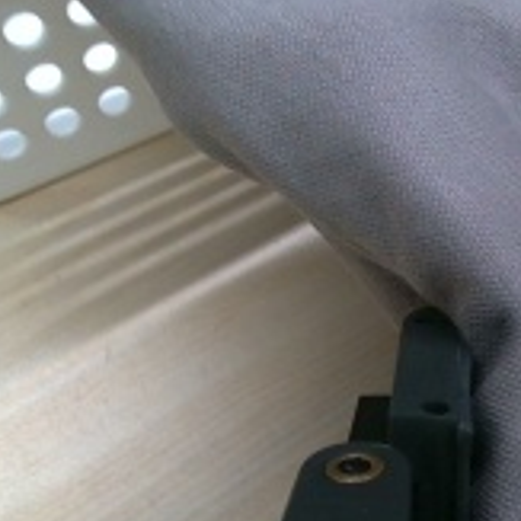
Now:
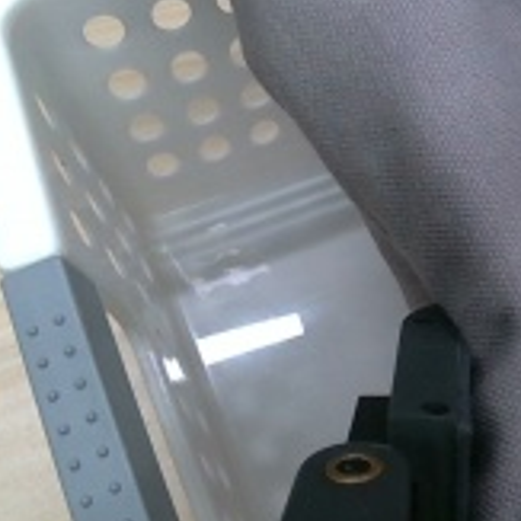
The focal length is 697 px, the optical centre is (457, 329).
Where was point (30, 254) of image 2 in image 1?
out of view
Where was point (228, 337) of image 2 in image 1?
out of view
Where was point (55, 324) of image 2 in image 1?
out of view
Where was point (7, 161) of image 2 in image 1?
out of view
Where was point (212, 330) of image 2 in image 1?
out of view
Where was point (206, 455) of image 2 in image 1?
out of view
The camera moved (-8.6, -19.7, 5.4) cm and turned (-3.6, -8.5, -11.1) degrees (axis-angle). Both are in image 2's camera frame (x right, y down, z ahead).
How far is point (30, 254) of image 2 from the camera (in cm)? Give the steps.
Same point in image 1: out of view, so can't triangulate
Estimated depth ~ 11.6 cm
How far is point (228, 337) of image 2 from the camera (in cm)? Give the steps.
Same point in image 1: out of view, so can't triangulate
Estimated depth ~ 19.9 cm
